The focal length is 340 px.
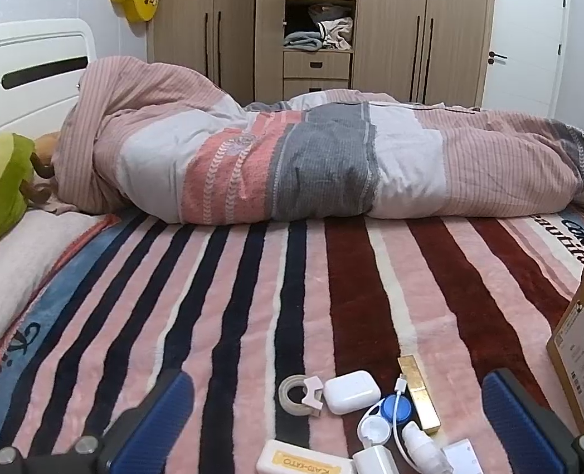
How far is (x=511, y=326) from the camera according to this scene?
35.9cm

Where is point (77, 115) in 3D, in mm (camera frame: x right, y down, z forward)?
(-461, -265, 592)

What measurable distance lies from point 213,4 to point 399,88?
127.6 cm

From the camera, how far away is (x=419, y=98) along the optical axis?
76.26 inches

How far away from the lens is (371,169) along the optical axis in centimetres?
58.1

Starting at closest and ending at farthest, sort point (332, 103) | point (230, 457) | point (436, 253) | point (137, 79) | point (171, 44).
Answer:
point (230, 457), point (436, 253), point (137, 79), point (332, 103), point (171, 44)

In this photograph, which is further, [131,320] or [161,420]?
[131,320]

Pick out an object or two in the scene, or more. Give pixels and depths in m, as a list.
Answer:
- striped blanket (205, 317): 0.422 m

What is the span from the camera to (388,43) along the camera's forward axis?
1780mm

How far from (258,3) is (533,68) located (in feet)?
7.579

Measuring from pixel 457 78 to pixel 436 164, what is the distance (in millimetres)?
1704

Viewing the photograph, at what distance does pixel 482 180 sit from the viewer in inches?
23.73

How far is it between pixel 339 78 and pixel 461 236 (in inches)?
66.59

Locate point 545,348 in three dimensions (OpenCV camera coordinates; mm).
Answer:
(312, 134, 323)

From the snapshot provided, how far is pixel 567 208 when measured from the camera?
69.4 centimetres

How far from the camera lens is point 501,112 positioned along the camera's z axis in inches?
31.36

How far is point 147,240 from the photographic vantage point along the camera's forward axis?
0.604 metres

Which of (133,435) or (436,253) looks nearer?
(133,435)
